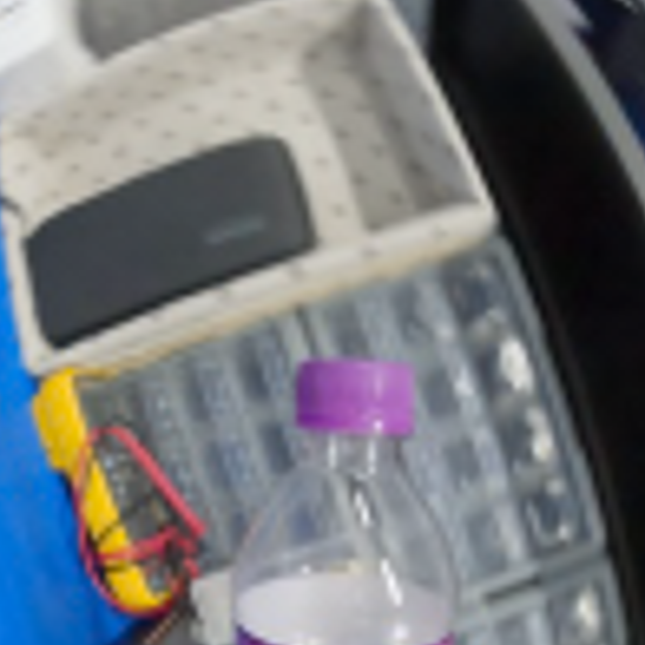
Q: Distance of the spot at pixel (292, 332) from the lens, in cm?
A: roughly 46.5 centimetres
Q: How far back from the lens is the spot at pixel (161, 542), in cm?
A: roughly 37.1 centimetres
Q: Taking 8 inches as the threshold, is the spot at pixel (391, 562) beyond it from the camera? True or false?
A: false
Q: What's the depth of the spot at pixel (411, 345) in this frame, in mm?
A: roughly 458 millimetres
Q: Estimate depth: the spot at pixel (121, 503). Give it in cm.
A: roughly 36.2 centimetres
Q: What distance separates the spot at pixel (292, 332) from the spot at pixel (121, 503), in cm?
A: roughly 19.0 centimetres
